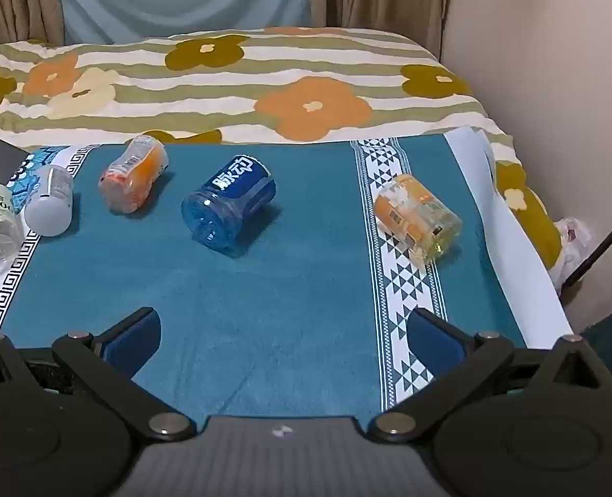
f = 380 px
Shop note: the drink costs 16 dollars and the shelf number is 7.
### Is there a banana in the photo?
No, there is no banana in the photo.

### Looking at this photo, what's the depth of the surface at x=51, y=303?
34.4 cm.

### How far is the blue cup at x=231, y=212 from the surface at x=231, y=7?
146.5 cm.

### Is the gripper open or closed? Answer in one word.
Open

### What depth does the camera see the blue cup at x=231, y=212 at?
36.1 cm.

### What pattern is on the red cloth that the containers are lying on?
The cloth is blue-green rather than red, and it has white bands with dark geometric patterns.

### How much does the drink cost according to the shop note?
The drink costs 16 dollars.

